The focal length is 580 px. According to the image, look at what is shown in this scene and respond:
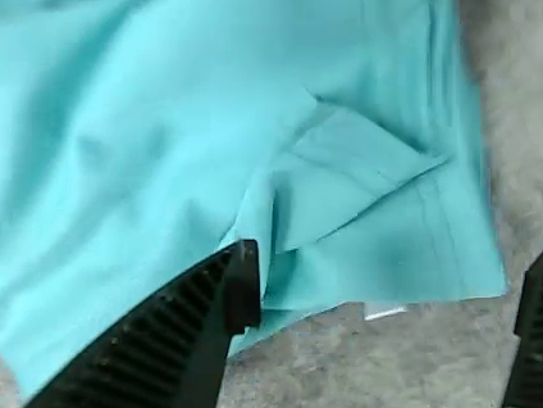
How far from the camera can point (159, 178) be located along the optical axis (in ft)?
0.69

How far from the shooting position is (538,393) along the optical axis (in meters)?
0.09

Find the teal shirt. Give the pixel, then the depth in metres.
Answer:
(208, 105), 0.206 metres

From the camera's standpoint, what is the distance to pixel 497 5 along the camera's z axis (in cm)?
20.2

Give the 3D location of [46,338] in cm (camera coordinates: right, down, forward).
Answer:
(-8.1, 4.8, 21.8)

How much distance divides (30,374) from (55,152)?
0.267ft

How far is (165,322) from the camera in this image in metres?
0.10

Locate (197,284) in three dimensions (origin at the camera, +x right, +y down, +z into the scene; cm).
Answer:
(-1.5, 1.6, 11.7)

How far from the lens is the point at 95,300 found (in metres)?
0.22

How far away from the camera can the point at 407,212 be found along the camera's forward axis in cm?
21.2

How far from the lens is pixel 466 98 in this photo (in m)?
0.20

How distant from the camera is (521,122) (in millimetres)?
209

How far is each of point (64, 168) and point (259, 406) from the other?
113 mm

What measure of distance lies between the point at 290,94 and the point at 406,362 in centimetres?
10.8
